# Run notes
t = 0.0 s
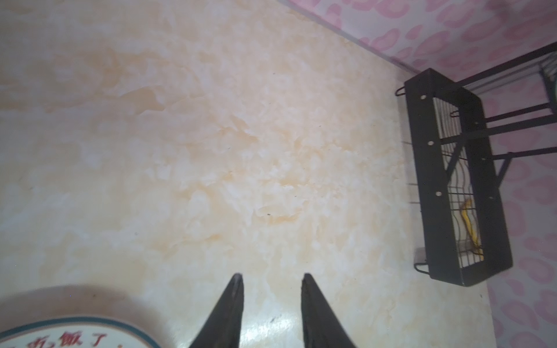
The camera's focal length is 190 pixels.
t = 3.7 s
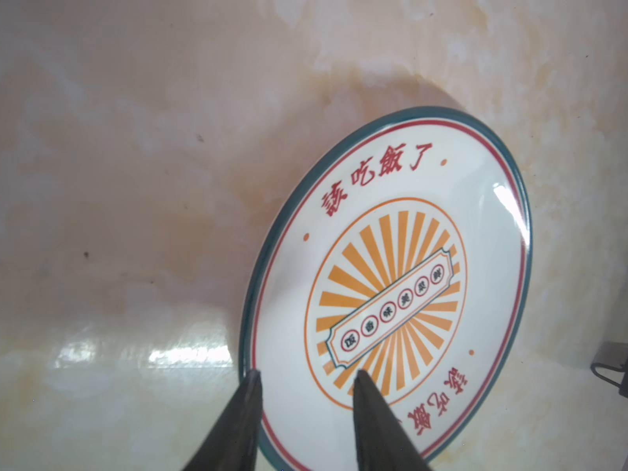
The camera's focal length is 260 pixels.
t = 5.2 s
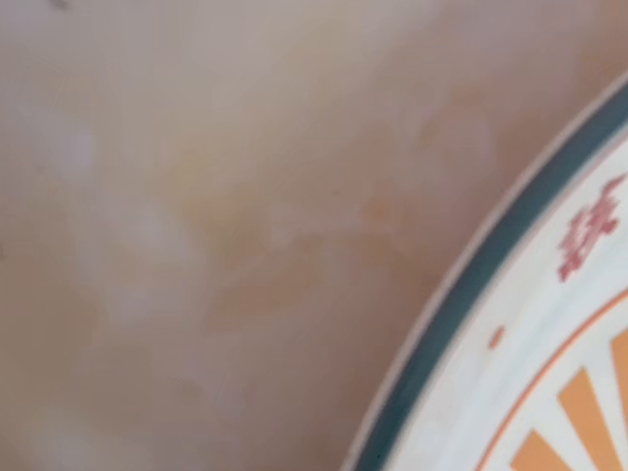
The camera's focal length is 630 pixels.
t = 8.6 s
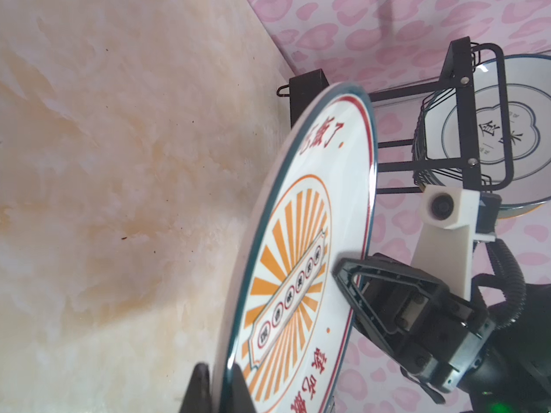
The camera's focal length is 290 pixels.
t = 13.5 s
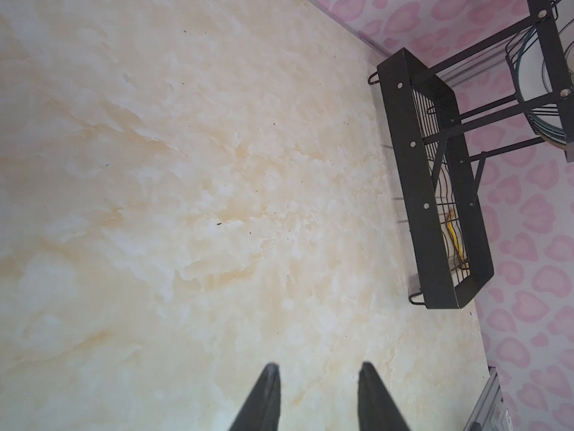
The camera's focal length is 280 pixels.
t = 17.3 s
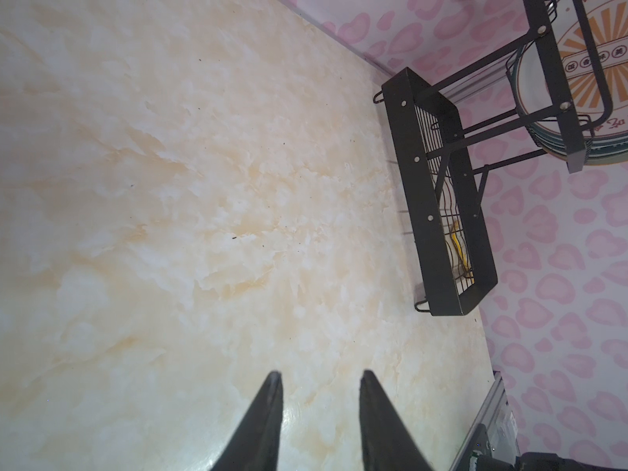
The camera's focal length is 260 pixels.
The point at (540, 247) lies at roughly 25.3 inches from the camera.
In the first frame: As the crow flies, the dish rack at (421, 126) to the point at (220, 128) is 16.2 inches.
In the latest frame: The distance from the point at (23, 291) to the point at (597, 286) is 36.0 inches.
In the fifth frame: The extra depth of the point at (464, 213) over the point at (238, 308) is 14.0 inches.
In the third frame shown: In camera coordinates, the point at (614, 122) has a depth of 3.3 inches.
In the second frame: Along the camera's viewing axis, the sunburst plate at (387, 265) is 6.0 inches out.
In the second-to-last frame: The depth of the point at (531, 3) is 12.4 inches.
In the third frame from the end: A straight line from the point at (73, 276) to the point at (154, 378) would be 4.1 inches long.
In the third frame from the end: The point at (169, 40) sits 9.6 inches from the camera.
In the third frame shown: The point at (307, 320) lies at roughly 3.5 inches from the camera.
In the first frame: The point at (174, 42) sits 9.8 inches from the camera.
